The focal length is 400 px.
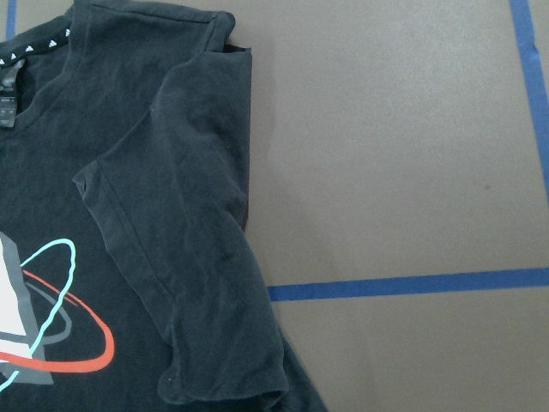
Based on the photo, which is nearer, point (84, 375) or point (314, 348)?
point (314, 348)

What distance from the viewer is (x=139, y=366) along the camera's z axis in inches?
10.46

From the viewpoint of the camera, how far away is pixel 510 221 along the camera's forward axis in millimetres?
221

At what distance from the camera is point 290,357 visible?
0.24 meters

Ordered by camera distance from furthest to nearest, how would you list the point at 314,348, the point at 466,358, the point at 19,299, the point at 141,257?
the point at 19,299, the point at 141,257, the point at 314,348, the point at 466,358

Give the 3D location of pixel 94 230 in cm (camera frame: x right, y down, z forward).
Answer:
(-13.4, 1.9, 29.3)

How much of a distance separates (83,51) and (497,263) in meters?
0.33

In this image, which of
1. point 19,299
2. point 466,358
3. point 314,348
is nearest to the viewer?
point 466,358

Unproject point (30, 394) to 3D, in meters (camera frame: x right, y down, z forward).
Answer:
(-0.179, 0.138, 0.287)

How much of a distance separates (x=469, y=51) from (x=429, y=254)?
12.7cm

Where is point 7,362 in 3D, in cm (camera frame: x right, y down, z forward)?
(-20.2, 11.9, 29.7)

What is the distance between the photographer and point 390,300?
0.760 ft

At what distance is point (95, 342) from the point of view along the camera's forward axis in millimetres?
278

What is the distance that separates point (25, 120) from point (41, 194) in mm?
66

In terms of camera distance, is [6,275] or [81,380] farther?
[6,275]

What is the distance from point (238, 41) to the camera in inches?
11.36

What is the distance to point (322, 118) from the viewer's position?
0.857 feet

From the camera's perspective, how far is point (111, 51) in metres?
0.31

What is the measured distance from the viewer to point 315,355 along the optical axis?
0.24 m

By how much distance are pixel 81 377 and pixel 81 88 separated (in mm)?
218

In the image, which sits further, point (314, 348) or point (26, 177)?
point (26, 177)

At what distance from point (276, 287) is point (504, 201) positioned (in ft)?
0.47

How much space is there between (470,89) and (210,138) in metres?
0.16
